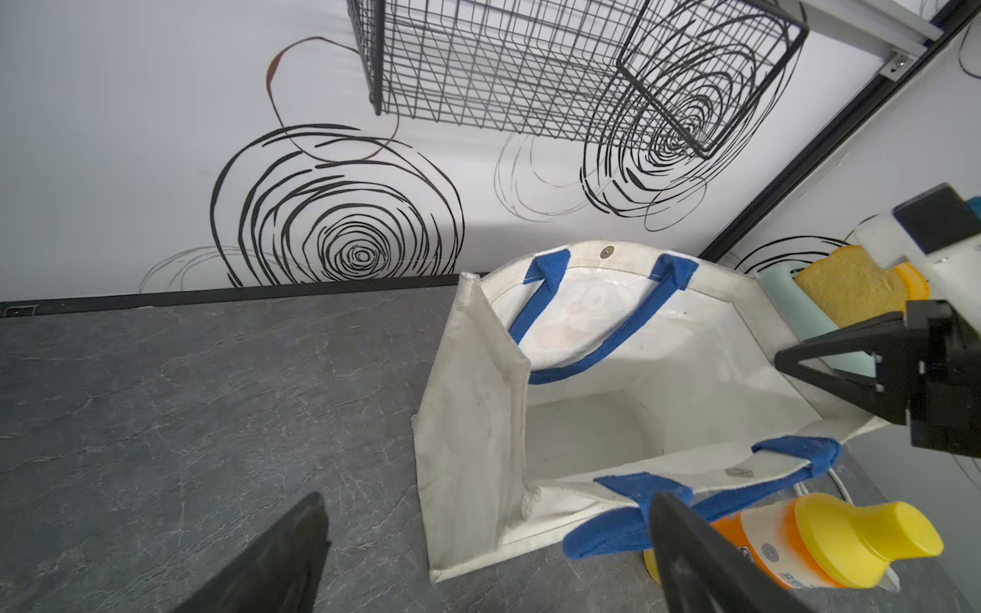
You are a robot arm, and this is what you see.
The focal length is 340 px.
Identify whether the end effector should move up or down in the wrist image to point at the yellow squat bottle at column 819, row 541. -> Down.
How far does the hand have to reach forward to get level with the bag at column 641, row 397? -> About 28.9 centimetres.
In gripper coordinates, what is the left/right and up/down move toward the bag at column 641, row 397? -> 20.2 centimetres to the right and 20.9 centimetres down.
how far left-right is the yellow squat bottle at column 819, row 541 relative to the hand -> 23.0 centimetres to the right.
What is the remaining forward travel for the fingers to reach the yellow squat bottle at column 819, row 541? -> About 8.1 centimetres.
